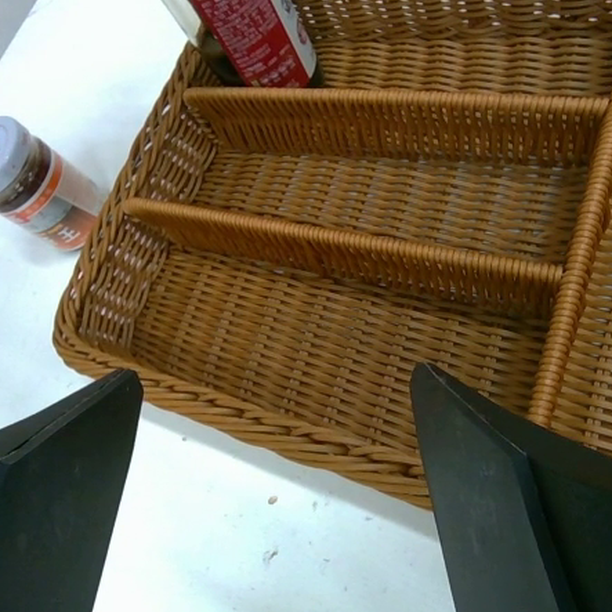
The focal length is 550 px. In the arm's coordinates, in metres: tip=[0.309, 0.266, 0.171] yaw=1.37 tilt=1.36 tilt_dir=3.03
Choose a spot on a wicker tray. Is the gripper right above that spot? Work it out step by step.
Wicker tray: at (297, 245)
Going straight down, the gripper lands at: (370, 445)
Gap right in the image: about -0.033 m
Gap up in the image: about 0.111 m
Image right, in the arm's axes = (cos(yaw), sin(yaw)) = (cos(1.37), sin(1.37)) = (0.199, 0.980)
Image up, in the arm's axes = (-sin(yaw), cos(yaw)) = (-0.980, 0.199)
Move = gap right * image right + gap up * image up = -0.033 * (0.199, 0.980) + 0.111 * (-0.980, 0.199) = (-0.115, -0.010) m
Goal = tip + move = (0.309, 0.266) + (-0.115, -0.010) = (0.194, 0.256) m
Length of the move = sqrt((-0.115)^2 + (-0.010)^2) = 0.115 m
Lined up (within 0.02 m)? 0.115 >= 0.02, so no
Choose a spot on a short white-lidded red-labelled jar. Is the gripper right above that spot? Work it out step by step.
Short white-lidded red-labelled jar: at (6, 166)
Going straight down, the gripper lands at: (370, 445)
Gap right in the image: about -0.221 m
Gap up in the image: about 0.200 m
Image right, in the arm's axes = (cos(yaw), sin(yaw)) = (cos(1.37), sin(1.37)) = (0.199, 0.980)
Image up, in the arm's axes = (-sin(yaw), cos(yaw)) = (-0.980, 0.199)
Move = gap right * image right + gap up * image up = -0.221 * (0.199, 0.980) + 0.200 * (-0.980, 0.199) = (-0.240, -0.177) m
Goal = tip + move = (0.309, 0.266) + (-0.240, -0.177) = (0.069, 0.089) m
Length of the move = sqrt((-0.240)^2 + (-0.177)^2) = 0.298 m
Lined up (within 0.02 m)? 0.298 >= 0.02, so no
